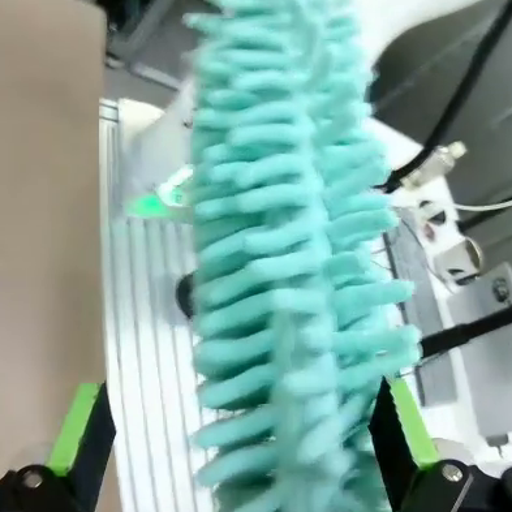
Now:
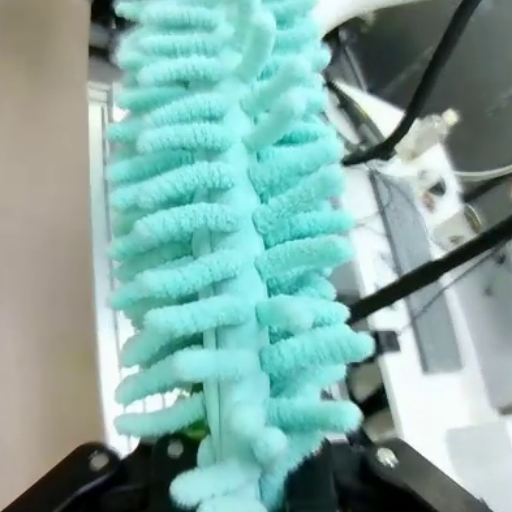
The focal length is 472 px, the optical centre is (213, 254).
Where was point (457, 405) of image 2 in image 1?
[451, 439]
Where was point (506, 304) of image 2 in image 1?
[503, 341]
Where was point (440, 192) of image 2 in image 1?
[440, 222]
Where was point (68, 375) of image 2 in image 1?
hidden
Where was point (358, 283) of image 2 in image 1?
hidden
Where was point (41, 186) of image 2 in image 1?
[56, 221]
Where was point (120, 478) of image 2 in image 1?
on the gripper
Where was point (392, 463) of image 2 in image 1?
on the gripper
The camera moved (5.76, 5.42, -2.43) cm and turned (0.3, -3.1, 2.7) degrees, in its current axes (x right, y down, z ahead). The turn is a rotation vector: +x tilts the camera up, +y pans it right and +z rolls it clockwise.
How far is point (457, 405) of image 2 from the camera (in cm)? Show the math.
Match in image 1: (451, 439)
Lens distortion: too large to triangulate
Depth by eye: about 81.6 cm
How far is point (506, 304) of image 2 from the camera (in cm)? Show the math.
Match in image 1: (503, 341)
Lens distortion: too large to triangulate
Depth by eye: about 82.6 cm
